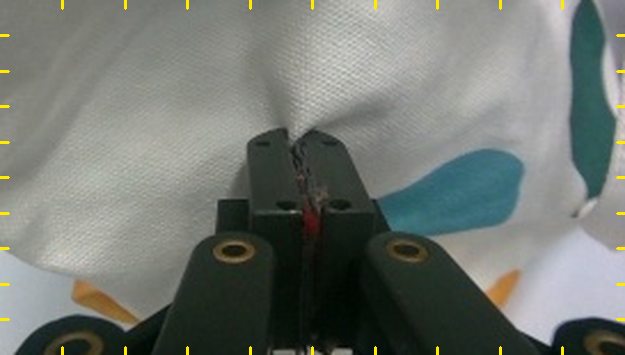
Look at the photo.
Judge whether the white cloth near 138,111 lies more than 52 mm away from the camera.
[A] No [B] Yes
[B] Yes

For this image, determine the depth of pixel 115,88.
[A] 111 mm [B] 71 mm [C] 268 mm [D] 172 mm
[A] 111 mm

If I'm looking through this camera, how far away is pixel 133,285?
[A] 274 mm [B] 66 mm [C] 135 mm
[C] 135 mm

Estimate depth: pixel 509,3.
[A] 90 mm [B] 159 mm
[B] 159 mm

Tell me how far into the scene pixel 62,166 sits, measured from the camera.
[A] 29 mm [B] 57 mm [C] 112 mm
[C] 112 mm

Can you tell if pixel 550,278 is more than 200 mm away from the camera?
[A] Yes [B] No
[A] Yes

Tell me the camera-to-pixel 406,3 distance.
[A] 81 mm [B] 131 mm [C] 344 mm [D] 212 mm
[B] 131 mm

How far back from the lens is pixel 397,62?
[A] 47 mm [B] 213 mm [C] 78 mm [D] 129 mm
[D] 129 mm

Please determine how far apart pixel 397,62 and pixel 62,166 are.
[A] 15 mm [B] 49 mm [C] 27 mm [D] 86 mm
[D] 86 mm

